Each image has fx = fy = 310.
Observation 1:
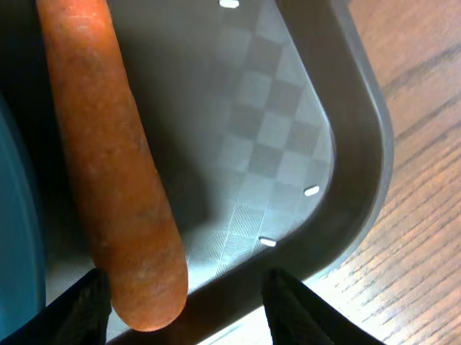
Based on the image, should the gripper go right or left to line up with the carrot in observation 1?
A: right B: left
B
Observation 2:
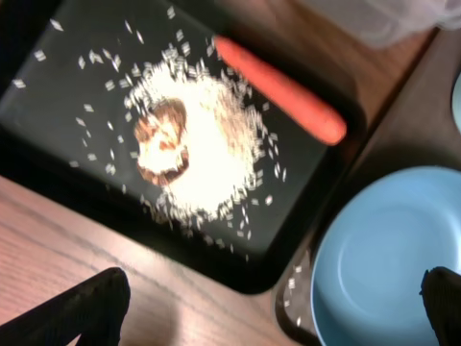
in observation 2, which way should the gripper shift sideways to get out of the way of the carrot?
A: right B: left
B
